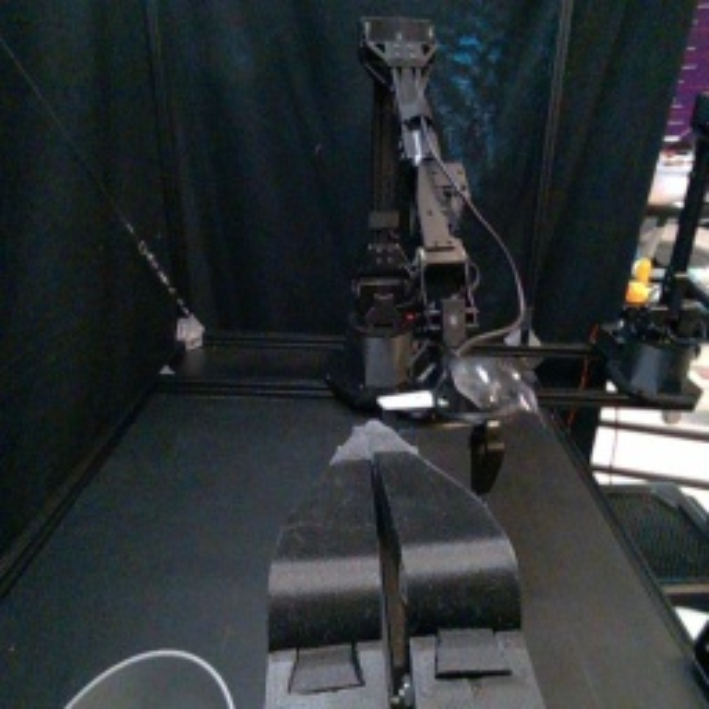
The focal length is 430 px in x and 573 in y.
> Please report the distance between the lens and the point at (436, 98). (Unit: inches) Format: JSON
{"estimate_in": 38.6}
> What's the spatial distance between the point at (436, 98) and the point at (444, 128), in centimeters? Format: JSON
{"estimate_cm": 5.3}
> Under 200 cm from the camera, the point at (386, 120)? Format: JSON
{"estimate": true}
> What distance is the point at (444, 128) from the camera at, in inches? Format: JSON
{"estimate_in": 39.2}
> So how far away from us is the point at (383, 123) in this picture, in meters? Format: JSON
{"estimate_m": 0.699}
